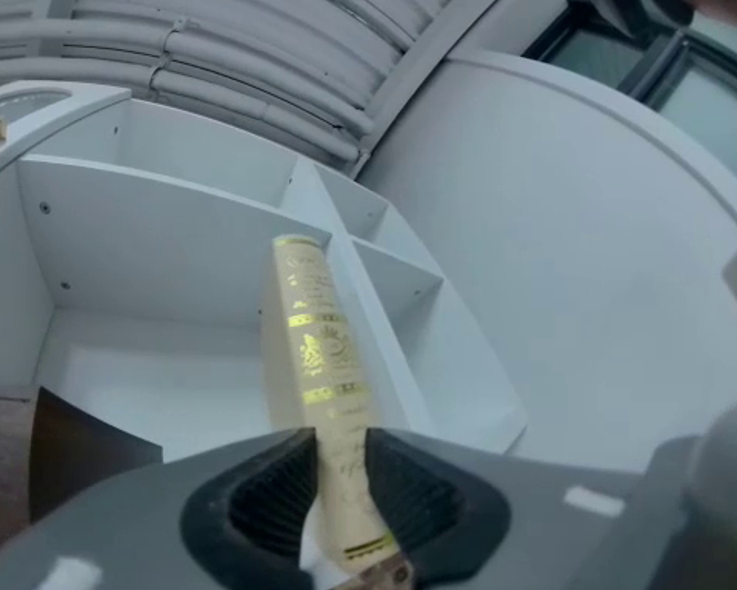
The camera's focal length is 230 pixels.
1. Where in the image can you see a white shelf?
(x=151, y=230)
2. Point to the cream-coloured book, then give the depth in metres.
(x=311, y=338), 0.12 m
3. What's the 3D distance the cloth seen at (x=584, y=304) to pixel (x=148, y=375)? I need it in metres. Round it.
Not in view.
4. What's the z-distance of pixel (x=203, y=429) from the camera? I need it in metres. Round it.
0.24
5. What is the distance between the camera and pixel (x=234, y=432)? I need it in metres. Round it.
0.27
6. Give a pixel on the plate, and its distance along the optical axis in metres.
No plate in this image.
